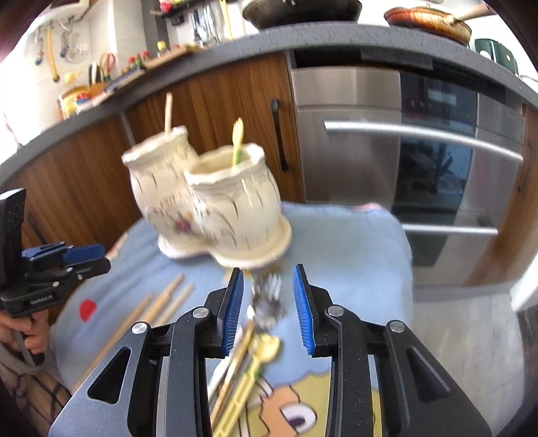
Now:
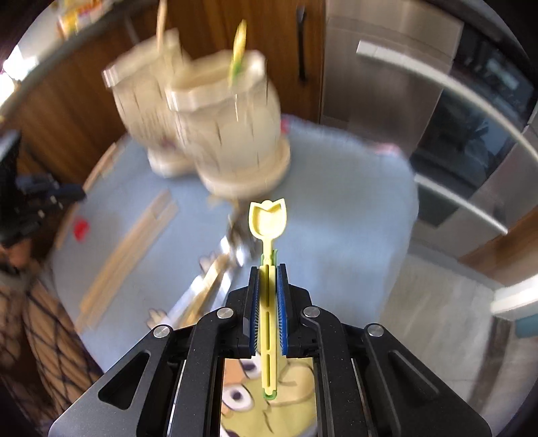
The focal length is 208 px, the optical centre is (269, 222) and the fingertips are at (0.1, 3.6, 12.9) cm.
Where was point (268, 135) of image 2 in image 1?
[274, 208]
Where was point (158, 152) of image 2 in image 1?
[172, 236]
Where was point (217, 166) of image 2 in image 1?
[233, 240]
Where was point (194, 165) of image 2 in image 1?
[208, 246]
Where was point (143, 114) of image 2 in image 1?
[161, 196]
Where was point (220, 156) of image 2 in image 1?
[236, 229]
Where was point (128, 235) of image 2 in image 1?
[142, 314]
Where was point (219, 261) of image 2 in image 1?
[245, 328]
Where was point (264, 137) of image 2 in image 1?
[271, 209]
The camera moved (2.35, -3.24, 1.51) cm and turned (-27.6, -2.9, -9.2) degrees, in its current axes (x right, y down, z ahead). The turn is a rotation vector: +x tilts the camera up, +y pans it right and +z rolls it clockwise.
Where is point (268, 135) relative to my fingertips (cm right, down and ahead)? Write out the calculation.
Same point in image 1: (274, 208)
Lens distortion: too large to triangulate
Estimated depth ~ 16.1 cm
Right of the camera ~ -0.1 cm
Down from the camera ~ -7.1 cm
From the fingertips = (right, down, depth) - fingertips = (-0.1, -7.1, 16.1) - (0.1, 3.6, 12.9) = (-0.2, -10.7, 3.2) cm
Between the fingers? no
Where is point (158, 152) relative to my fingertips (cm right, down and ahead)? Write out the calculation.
Same point in image 1: (172, 236)
Lens distortion: too large to triangulate
Estimated depth ~ 19.4 cm
Right of the camera ~ -12.1 cm
Down from the camera ~ -7.7 cm
From the fingertips = (right, down, depth) - fingertips = (-12.1, -7.7, 19.4) - (0.1, 3.6, 12.9) = (-12.2, -11.3, 6.5) cm
Between the fingers? no
